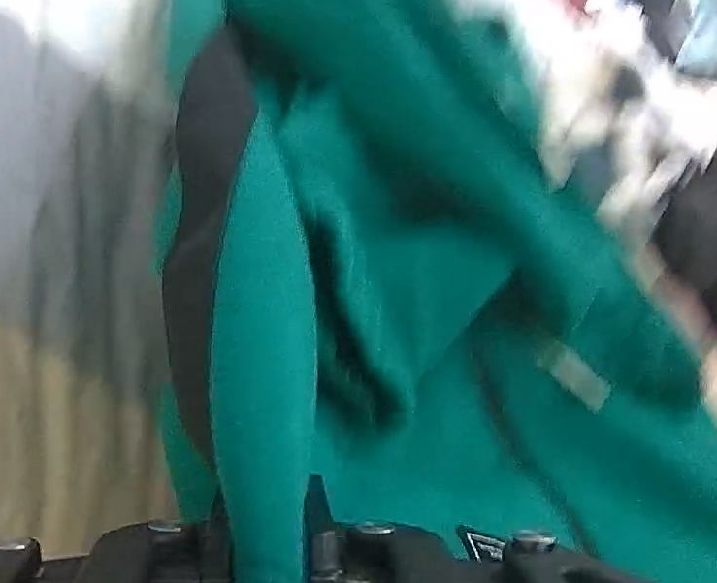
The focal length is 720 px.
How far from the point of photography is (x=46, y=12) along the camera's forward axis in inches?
14.55

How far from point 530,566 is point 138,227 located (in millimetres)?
302

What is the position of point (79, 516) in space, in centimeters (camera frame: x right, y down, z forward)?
(-10.9, 8.9, 26.5)

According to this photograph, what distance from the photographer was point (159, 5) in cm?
45.0

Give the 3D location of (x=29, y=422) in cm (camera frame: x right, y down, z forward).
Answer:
(-12.8, 5.1, 26.3)

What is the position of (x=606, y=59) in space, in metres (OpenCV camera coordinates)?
(0.344, -0.317, 0.929)

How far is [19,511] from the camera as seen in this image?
0.810ft

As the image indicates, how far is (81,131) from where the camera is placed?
1.146 feet

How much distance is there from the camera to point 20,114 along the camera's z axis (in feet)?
1.057

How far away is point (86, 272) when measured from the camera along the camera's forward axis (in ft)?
1.035

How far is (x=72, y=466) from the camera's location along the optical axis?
0.888ft

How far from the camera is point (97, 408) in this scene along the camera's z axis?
28.9 centimetres

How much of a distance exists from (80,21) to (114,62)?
3.4 cm

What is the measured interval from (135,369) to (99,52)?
0.195 m

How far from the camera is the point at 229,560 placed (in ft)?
0.338

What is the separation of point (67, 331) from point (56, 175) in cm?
8.2
